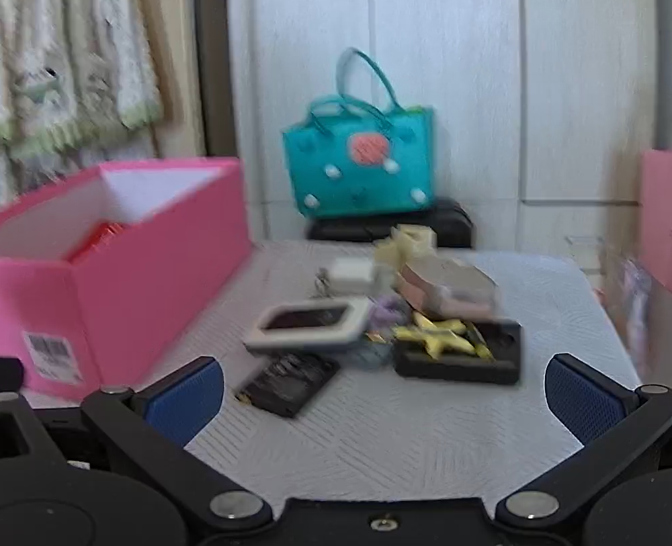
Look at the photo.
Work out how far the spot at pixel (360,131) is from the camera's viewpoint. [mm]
999 mm.

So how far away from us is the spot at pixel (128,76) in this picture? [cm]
117.5 cm.

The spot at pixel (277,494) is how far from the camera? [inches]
9.7 in.

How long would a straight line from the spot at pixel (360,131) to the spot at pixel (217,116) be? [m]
0.646 m.

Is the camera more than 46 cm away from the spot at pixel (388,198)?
Yes.

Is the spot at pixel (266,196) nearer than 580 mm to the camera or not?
No.

